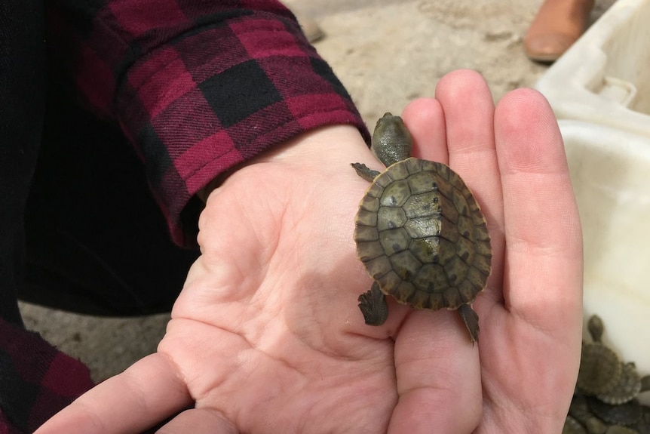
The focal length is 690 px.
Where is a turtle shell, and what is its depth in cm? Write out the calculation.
Location: (424, 236)
Endpoints: (389, 167), (458, 306)
Span in pixels = √((458 − 389)² + (306 − 167)²) = 155 px
Physical span ≈ 5.0 cm
Distance = focal length × physical span ÷ span in pixels = 690 × 5.0 ÷ 155 = 22.3 cm
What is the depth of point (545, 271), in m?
0.21
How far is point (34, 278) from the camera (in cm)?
28.5
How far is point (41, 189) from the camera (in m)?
0.27
